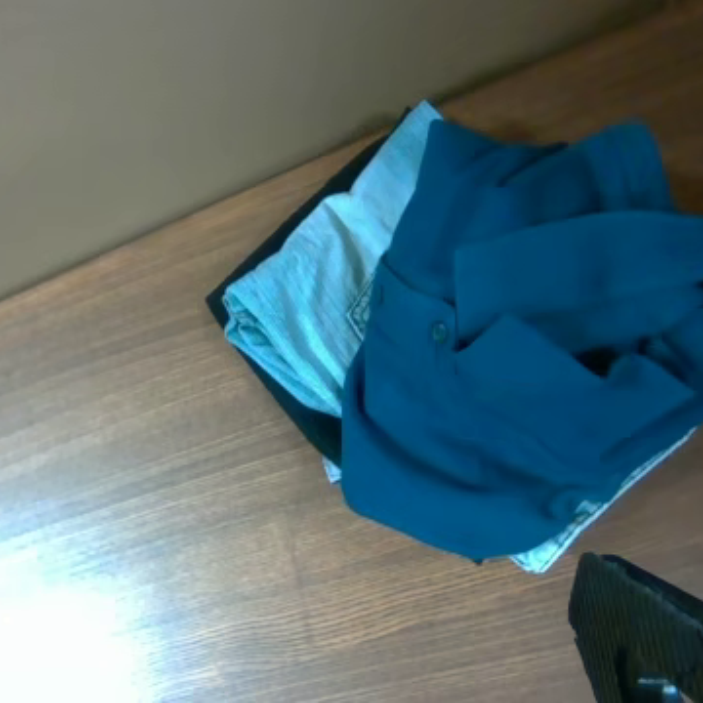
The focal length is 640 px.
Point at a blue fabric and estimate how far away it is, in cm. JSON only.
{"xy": [580, 311], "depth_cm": 32.4}
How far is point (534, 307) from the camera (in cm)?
32.3
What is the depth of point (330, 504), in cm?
47.0
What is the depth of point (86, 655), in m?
0.487
